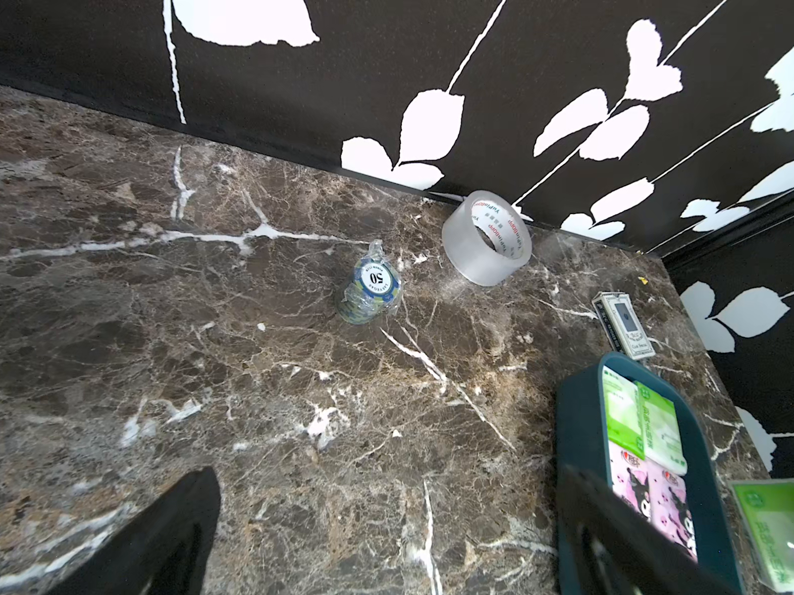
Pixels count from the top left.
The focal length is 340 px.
Q: How much more forward travel do the fingers need to be level with the translucent grey tape roll (centimeters)? Number only.
A: 36.2
